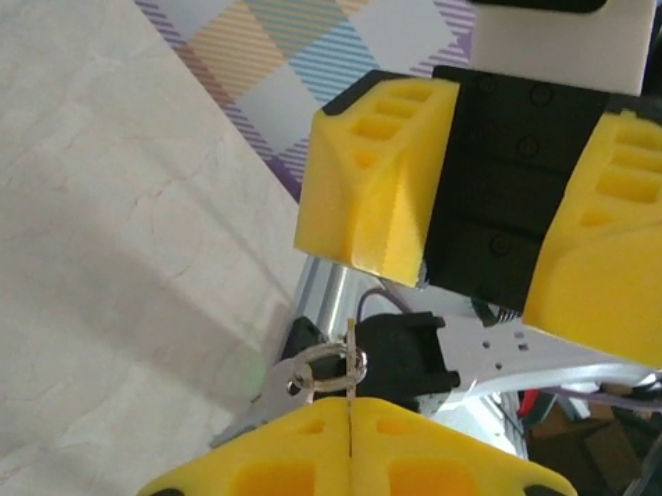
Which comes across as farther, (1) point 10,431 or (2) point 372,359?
(2) point 372,359

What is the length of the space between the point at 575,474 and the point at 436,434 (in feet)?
11.266

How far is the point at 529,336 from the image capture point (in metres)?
0.423

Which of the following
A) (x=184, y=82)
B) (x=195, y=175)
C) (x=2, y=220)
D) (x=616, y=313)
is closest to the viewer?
(x=616, y=313)

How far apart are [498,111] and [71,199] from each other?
1.103 feet

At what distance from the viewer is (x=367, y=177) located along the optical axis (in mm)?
102

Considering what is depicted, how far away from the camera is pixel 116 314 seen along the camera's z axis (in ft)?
1.263

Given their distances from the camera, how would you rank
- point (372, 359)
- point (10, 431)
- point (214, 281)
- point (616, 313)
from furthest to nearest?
point (214, 281) → point (372, 359) → point (10, 431) → point (616, 313)

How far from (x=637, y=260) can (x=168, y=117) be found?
50.5 cm

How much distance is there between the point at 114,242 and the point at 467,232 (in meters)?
0.318

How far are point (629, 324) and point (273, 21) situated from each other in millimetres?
604

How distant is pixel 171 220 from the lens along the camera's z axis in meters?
0.472

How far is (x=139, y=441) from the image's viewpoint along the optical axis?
358 mm

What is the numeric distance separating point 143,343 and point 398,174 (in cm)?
32.6

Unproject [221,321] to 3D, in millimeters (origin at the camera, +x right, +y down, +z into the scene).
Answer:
(-92, 62, 470)

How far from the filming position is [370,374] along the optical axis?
1.327 feet

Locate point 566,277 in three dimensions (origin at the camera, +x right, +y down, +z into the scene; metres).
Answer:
(0.038, 0.005, 0.086)

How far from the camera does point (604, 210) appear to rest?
3.66 inches

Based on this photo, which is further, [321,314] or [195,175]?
[321,314]

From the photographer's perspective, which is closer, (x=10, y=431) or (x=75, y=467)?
(x=10, y=431)

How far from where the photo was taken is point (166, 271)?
1.447 feet

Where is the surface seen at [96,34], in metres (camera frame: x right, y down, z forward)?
(-0.214, -0.196, 0.494)

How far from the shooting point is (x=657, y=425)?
3.007 metres
